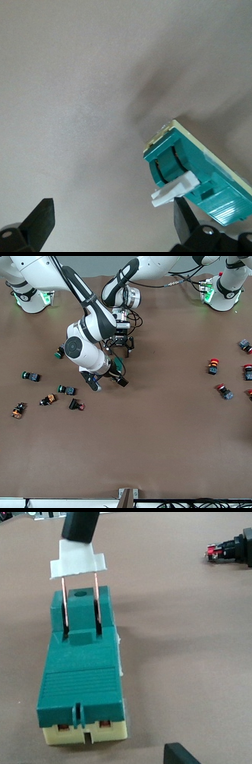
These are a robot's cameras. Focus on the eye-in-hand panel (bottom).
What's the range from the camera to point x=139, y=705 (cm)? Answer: approx. 17.8 cm
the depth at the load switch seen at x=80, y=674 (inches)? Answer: approx. 6.2 in
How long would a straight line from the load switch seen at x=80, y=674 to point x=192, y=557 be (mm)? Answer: approx. 288 mm
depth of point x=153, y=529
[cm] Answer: approx. 52.7 cm
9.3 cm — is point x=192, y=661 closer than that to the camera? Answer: nope
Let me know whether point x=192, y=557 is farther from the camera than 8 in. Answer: yep
